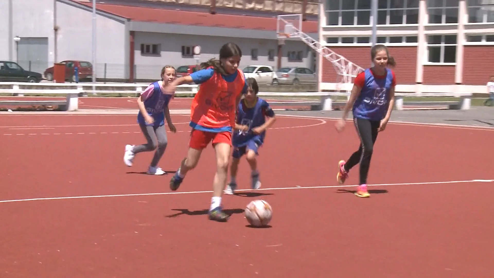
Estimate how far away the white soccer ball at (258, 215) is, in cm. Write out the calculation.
Edge pixels: (244, 213), (272, 213)
Physical size ≈ 26.9 cm
Size in the image = 272 - 244 = 28 px
Focal length ≈ 750 px
Depth = focal length * physical size / size in the image = 750 * 26.9 / 28 = 720.5 cm
